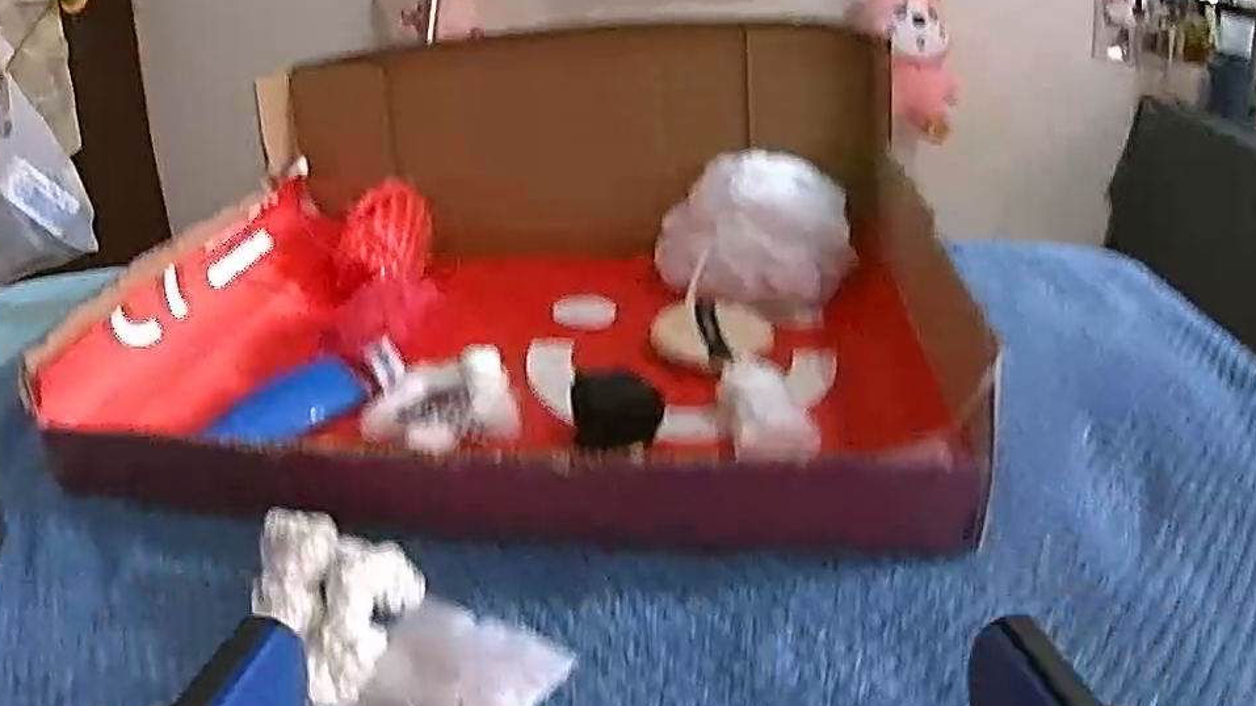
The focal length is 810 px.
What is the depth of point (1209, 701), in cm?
16.4
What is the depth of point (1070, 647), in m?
0.192
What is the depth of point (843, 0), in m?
1.090
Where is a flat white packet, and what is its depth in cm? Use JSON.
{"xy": [442, 697], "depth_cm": 18.4}
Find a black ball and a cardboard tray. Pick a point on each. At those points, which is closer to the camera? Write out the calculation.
Black ball: pixel (617, 406), depth ≈ 26.7 cm
Cardboard tray: pixel (502, 486), depth ≈ 22.9 cm
Depths: 22.9 < 26.7
Closer to the camera: cardboard tray
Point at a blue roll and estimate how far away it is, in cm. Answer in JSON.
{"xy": [285, 403], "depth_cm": 30.4}
